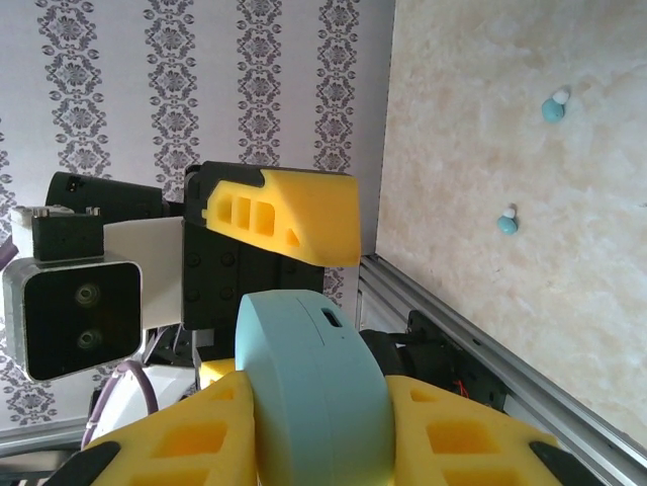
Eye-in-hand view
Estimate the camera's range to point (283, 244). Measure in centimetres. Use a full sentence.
From the lens, point (283, 244) is about 12.4 cm away.

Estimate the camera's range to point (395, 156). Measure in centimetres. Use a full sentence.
From the lens, point (395, 156) is about 64.3 cm away.

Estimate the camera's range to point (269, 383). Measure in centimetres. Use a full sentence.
From the lens, point (269, 383) is about 8.0 cm away.

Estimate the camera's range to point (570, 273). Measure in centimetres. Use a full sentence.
From the lens, point (570, 273) is about 34.6 cm away.

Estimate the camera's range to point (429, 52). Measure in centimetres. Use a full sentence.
From the lens, point (429, 52) is about 53.7 cm away.

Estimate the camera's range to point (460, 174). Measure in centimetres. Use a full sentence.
From the lens, point (460, 174) is about 48.6 cm away.

